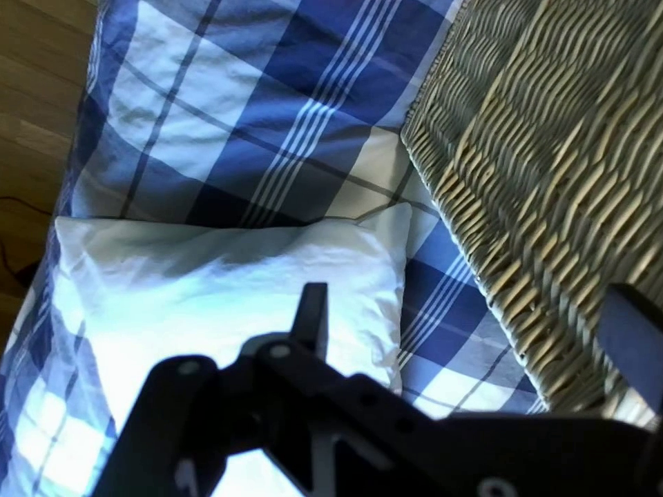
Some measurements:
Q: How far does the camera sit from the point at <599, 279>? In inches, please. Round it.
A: 10 in
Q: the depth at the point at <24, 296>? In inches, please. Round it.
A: 58 in
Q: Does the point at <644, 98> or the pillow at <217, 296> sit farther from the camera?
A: The pillow at <217, 296>
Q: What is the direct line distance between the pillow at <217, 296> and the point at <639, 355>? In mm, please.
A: 546 mm
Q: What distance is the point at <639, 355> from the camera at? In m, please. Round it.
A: 0.13 m
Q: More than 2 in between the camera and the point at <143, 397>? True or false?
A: True
